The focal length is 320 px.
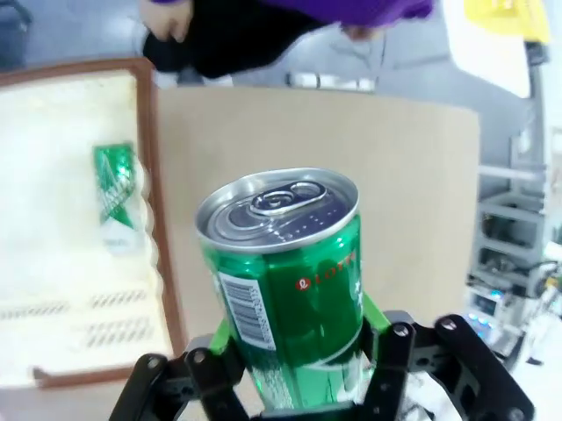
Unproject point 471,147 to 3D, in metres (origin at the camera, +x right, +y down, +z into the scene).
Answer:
(0.495, -0.209, 0.740)

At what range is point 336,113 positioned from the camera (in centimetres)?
51.4

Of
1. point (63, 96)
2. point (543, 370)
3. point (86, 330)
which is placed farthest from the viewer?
point (543, 370)

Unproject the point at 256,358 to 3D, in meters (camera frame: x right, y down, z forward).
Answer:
(-0.011, 0.050, 0.111)

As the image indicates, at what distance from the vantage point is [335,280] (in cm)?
9.8

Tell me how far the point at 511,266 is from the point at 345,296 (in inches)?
111.43

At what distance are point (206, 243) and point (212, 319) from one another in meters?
0.422

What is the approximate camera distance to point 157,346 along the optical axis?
0.445m

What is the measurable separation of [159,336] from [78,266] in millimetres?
164

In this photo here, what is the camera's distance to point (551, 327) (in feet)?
6.462

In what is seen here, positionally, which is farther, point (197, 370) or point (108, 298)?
point (108, 298)

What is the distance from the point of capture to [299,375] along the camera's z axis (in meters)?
0.111

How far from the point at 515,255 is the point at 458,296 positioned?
1763mm

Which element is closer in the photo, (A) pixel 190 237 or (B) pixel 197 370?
(B) pixel 197 370

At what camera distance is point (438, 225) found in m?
0.719

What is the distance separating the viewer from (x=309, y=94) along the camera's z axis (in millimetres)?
482

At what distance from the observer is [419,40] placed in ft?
6.011

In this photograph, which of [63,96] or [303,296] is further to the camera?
[63,96]

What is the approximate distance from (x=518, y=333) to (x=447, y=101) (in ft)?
6.995

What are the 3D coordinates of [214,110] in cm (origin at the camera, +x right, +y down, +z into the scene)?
(-10.1, -16.0, 41.5)

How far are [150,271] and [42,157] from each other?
22.0 cm

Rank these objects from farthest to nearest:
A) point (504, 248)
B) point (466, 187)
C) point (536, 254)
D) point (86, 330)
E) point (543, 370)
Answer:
point (543, 370) → point (504, 248) → point (536, 254) → point (466, 187) → point (86, 330)

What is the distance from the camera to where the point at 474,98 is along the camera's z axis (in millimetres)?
2275
